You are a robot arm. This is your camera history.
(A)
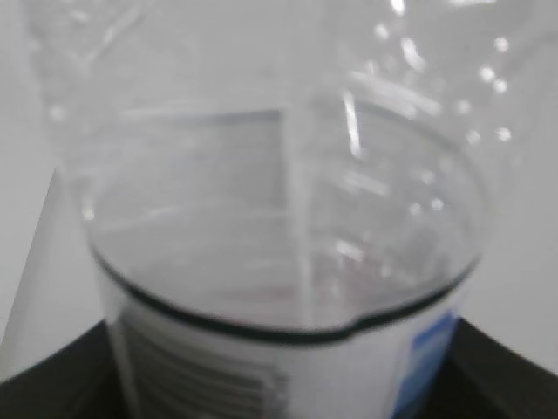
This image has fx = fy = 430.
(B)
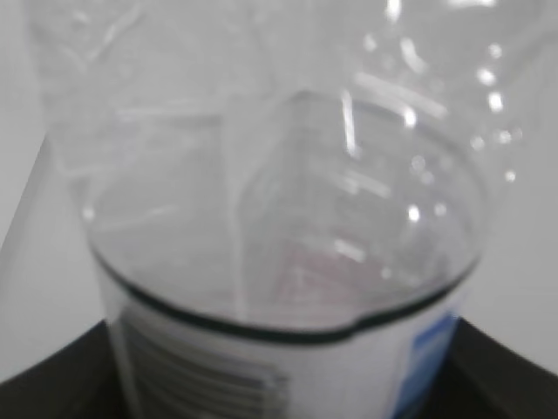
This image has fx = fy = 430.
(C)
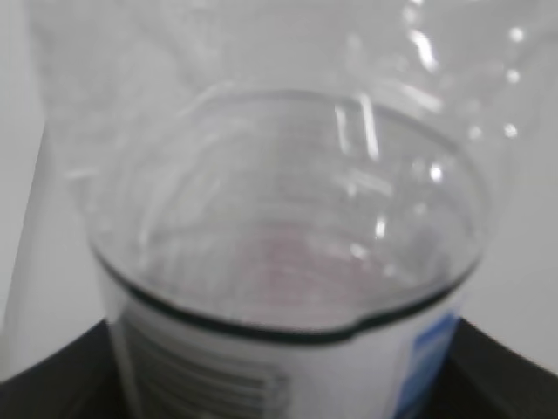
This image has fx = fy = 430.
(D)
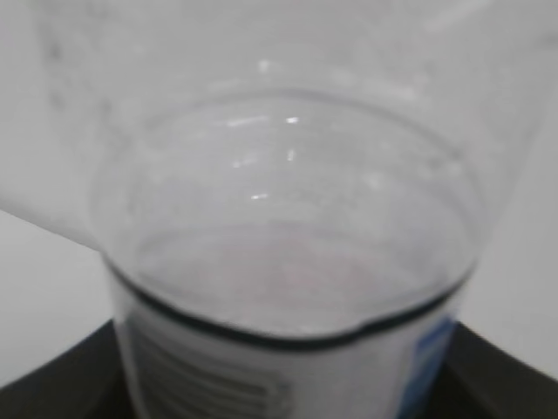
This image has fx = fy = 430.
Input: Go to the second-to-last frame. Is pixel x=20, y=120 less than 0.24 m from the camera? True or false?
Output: False
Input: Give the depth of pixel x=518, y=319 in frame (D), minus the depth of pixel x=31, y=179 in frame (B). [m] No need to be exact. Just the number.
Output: -0.08
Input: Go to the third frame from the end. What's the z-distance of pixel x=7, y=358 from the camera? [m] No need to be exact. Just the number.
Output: 0.37
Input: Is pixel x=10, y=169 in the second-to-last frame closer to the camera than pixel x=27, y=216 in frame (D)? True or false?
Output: True
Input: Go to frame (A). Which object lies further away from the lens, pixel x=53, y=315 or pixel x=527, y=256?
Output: pixel x=53, y=315
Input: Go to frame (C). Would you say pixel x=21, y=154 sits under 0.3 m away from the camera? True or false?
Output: False
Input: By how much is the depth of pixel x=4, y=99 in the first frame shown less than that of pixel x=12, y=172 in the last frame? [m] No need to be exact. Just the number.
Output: 0.10
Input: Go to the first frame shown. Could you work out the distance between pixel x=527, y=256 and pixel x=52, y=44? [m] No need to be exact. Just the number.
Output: 0.47
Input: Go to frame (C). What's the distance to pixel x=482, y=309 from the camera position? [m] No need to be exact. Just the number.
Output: 0.31
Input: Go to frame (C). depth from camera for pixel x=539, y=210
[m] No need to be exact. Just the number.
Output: 0.33
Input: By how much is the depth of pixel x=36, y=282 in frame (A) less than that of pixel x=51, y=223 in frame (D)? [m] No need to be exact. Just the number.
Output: 0.09
